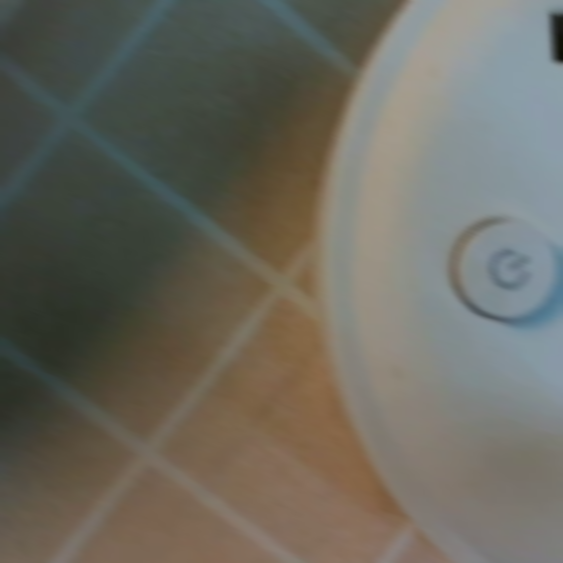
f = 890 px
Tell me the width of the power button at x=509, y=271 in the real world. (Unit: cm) ~1.6 cm
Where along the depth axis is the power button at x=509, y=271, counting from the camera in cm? ~13.2 cm
